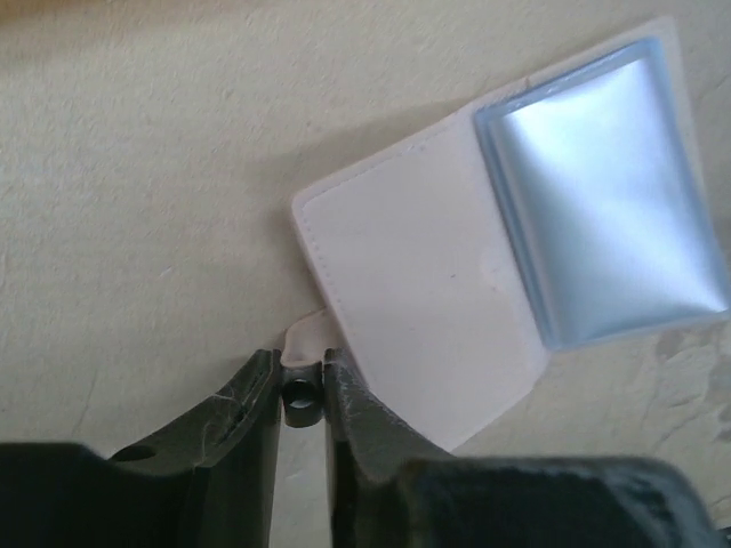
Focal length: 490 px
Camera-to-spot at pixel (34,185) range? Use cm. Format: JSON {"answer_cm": 13}
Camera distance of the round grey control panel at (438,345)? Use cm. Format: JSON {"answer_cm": null}
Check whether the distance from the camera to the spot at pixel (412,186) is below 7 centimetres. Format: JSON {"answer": false}
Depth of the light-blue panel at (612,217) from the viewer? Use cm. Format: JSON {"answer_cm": 18}
